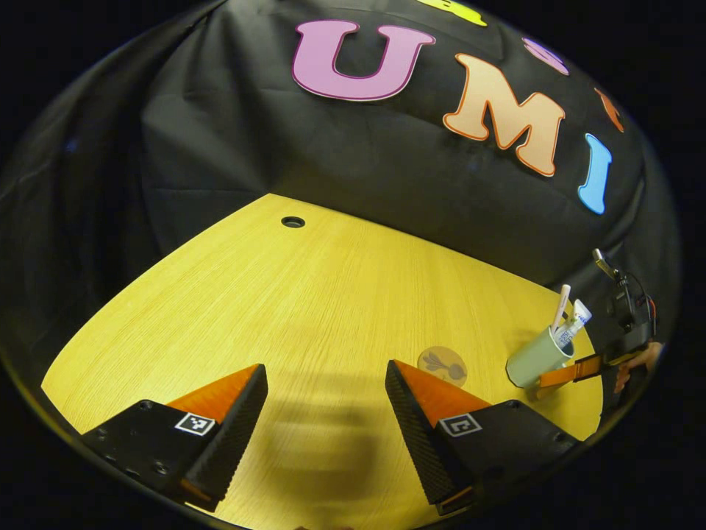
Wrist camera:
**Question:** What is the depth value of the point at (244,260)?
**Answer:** about 13.5in

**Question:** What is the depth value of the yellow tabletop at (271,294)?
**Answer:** about 11.9in

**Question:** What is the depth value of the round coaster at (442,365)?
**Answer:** about 11.0in

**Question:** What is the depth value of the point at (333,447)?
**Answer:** about 6.1in

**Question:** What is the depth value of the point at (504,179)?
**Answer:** about 18.1in

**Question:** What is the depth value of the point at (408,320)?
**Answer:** about 13.4in

